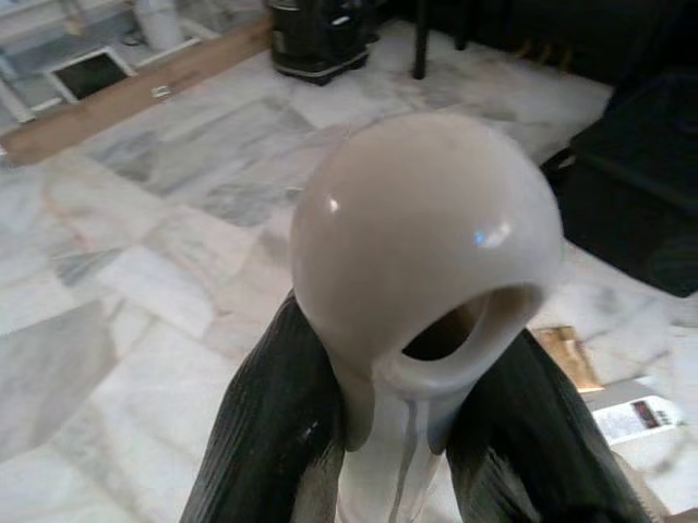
### What distance separates point <650, 231> from the camera? Round it. Reply in plain English.
Point <650, 231> is at a depth of 89cm.

### Identify the one closer to the camera: point <71, 450> or point <217, 259>. Reply in plain English.
The nearer to the camera, of point <71, 450> and point <217, 259>, is point <71, 450>.

### Kindly provide the distance between point <446, 213> and point <71, 450>. Round it. Reply in plain English.
From point <446, 213> to point <71, 450> it is 103cm.

### does the camera sit more than 15cm from point <329, 363>
Reply YES or NO.
NO

### Tell me the distance from the camera to point <161, 303>. Round it. Reply in plain English.
Point <161, 303> lies at roughly 103cm from the camera.

